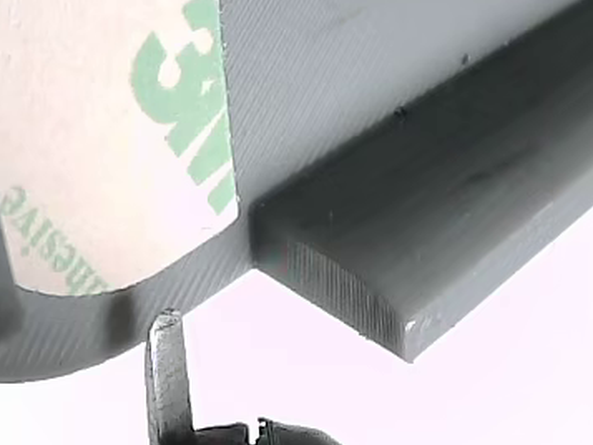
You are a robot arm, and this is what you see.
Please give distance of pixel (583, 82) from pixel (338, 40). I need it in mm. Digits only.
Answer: 38
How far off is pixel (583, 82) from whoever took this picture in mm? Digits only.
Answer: 138
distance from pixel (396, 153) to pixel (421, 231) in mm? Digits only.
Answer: 13
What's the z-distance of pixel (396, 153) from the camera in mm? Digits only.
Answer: 126
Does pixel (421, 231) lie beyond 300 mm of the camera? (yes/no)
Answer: no
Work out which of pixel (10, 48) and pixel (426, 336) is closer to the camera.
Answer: pixel (10, 48)
